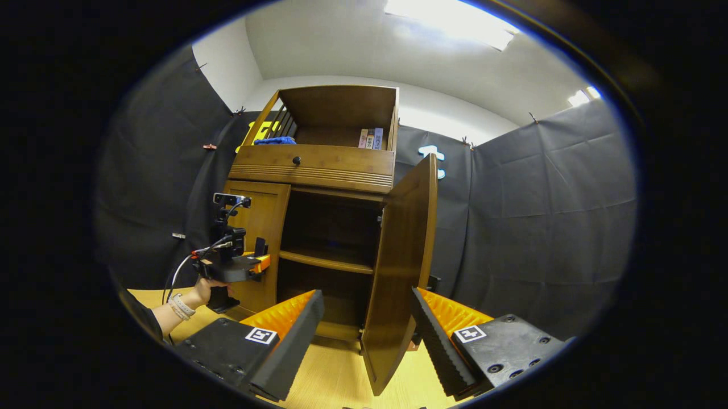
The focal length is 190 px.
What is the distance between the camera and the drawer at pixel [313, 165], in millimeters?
~495 millimeters
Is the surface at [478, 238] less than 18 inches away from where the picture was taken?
no
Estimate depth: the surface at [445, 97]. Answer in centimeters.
~164.8 centimeters
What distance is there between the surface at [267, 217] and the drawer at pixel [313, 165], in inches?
~8.6 inches
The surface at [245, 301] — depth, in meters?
~0.423 meters
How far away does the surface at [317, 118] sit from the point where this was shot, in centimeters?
~89.0 centimeters
